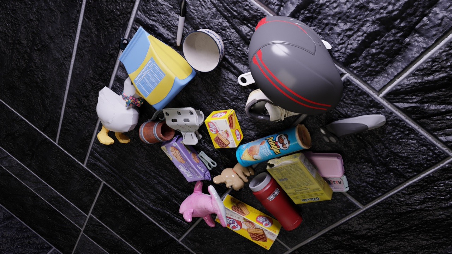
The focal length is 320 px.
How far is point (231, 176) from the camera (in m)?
1.034
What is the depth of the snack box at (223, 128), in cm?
101.4
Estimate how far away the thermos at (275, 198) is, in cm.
108.1
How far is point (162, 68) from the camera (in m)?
0.926
